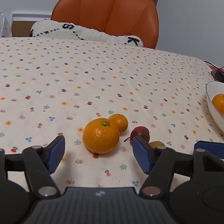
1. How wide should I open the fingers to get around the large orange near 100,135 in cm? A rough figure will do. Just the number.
4
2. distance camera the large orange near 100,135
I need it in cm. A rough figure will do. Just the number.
17
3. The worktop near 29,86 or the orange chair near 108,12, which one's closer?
worktop
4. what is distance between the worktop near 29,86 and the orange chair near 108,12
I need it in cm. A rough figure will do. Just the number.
63
